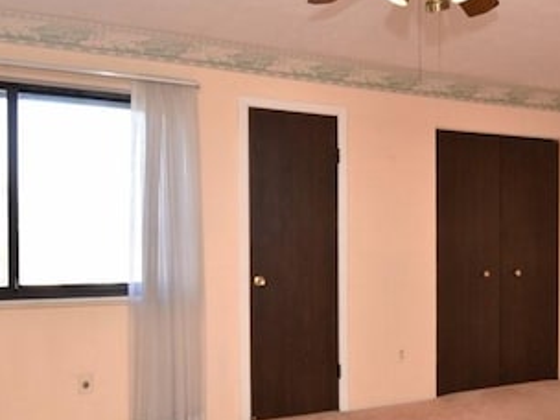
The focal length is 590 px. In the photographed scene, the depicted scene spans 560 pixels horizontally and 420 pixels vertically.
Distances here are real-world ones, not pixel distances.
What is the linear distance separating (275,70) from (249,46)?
9.3 inches

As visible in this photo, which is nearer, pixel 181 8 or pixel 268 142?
pixel 181 8

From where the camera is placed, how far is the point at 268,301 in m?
4.24

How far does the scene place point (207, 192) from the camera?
4.15 meters

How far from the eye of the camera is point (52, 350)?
3859 mm

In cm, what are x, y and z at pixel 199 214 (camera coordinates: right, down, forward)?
(-50, 4, 404)

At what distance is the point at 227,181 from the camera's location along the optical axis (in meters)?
4.20

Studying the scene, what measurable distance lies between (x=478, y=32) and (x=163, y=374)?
2964 mm

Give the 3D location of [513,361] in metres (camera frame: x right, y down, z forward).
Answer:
(2.03, 1.33, 4.77)

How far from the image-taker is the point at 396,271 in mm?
4503

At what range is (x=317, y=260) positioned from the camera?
436cm

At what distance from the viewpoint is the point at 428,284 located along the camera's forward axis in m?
4.57

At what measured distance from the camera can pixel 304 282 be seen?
432 cm

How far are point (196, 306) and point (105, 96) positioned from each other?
4.79 feet

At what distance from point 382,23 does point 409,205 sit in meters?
1.50

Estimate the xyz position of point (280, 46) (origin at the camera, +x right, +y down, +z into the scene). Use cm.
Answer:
(4, -112, 422)

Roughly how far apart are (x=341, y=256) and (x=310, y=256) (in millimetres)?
241

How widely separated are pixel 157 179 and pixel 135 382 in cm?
129

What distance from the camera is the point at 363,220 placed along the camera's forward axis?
14.6ft

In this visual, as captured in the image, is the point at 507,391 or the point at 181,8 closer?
the point at 181,8
